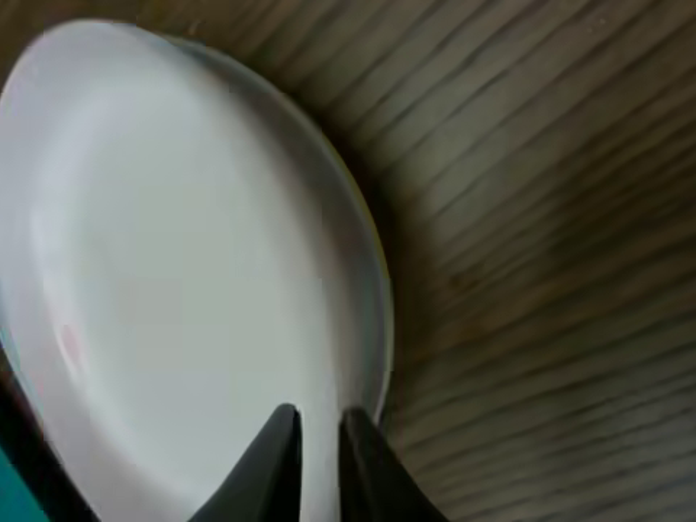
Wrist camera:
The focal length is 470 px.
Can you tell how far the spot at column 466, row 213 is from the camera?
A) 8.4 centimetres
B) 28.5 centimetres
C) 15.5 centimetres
C)
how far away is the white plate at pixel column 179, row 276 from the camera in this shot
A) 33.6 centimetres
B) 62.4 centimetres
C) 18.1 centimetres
C)
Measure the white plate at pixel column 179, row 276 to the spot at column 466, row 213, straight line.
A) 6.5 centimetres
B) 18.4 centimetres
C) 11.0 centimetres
C)
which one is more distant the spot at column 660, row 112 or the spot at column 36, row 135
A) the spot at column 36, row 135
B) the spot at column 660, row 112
A)
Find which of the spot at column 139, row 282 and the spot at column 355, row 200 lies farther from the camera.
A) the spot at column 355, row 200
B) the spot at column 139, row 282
B)
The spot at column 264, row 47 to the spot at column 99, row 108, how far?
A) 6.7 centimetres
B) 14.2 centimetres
A)
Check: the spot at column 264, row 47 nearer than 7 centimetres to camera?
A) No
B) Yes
A)
